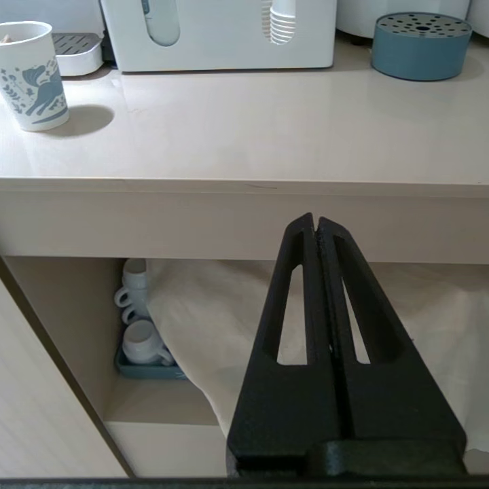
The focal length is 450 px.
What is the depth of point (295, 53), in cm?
55.2
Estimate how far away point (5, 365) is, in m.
0.593
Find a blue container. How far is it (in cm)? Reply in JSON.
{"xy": [420, 39], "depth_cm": 51.4}
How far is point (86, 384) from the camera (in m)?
0.673
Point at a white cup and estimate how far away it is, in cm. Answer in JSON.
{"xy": [145, 350], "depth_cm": 75.5}
